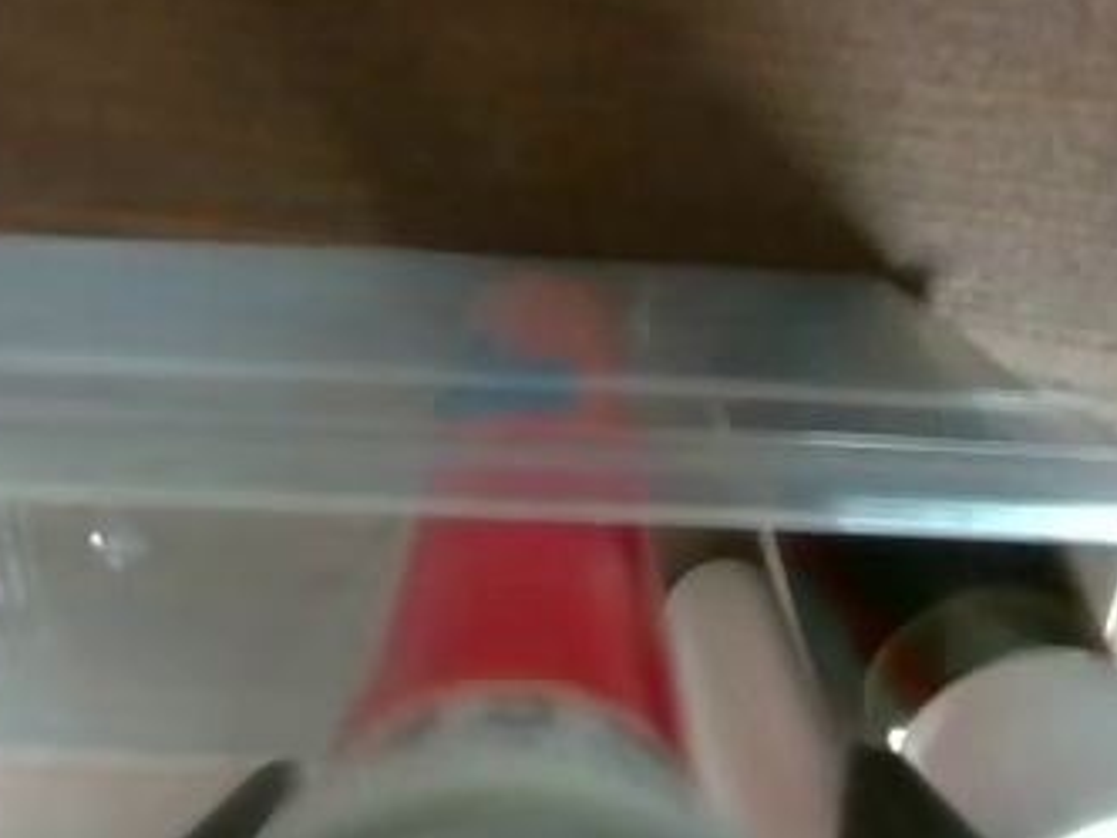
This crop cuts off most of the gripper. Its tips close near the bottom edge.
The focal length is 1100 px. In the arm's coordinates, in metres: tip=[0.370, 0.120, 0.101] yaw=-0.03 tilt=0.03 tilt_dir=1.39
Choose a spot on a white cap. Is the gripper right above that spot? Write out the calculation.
White cap: at (1068, 762)
Where the gripper would land: (532, 374)
Error right in the image ≈ 0.045 m
Error up in the image ≈ 0.008 m (measured in the arm's xy plane; from this camera angle, the point appears below the landing spot)
Image right, in the arm's axes = (cos(yaw), sin(yaw)) = (cos(-0.03), sin(-0.03)) = (1.000, -0.030)
Image up, in the arm's axes = (-sin(yaw), cos(yaw)) = (0.030, 1.000)
Move = error right × image right + error up × image up = 0.045 × (1.000, -0.030) + 0.008 × (0.030, 1.000) = (0.045, 0.007) m
Goal = tip + move = (0.370, 0.120) + (0.045, 0.007) = (0.415, 0.127) m
Length of the move = √(0.045² + 0.007²) = 0.046 m
Lined up (within 0.02 m)? 0.046 ≥ 0.02, so no
